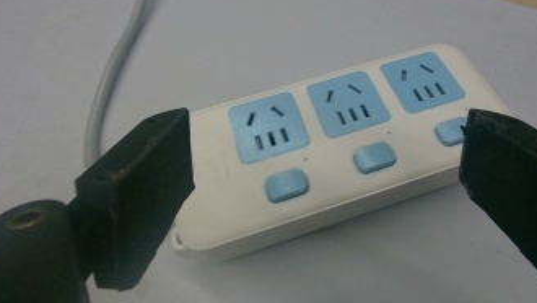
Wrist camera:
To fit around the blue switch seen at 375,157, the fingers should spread 1.2 cm.
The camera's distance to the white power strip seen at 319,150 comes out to 16.5 cm.
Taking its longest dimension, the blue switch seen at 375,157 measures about 1.9 cm.
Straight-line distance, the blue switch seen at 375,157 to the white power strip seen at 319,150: 2.5 cm.
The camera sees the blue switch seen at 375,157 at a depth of 16.0 cm.
